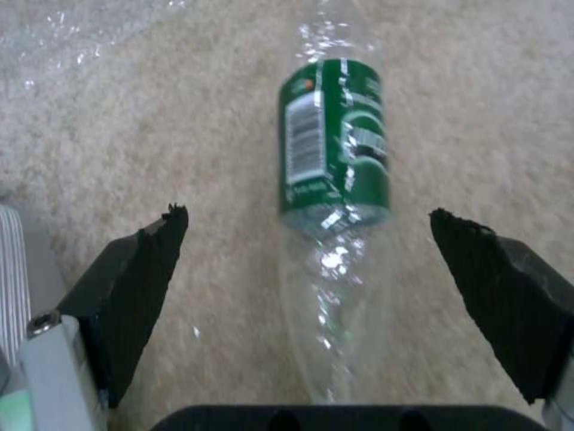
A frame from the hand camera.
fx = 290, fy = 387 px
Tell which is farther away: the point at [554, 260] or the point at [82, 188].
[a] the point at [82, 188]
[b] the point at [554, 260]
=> [a] the point at [82, 188]
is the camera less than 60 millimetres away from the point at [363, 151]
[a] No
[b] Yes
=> [a] No
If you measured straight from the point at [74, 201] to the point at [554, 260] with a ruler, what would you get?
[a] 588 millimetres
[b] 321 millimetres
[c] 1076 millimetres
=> [b] 321 millimetres
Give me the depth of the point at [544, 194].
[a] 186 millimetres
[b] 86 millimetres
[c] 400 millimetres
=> [a] 186 millimetres
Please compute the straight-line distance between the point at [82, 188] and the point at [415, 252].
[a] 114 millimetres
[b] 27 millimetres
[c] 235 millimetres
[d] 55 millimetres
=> [c] 235 millimetres
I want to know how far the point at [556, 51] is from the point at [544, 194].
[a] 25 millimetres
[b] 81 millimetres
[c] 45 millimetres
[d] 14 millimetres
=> [b] 81 millimetres
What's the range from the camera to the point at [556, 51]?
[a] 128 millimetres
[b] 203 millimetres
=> [b] 203 millimetres
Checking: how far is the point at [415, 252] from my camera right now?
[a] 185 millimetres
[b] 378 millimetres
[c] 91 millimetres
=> [a] 185 millimetres
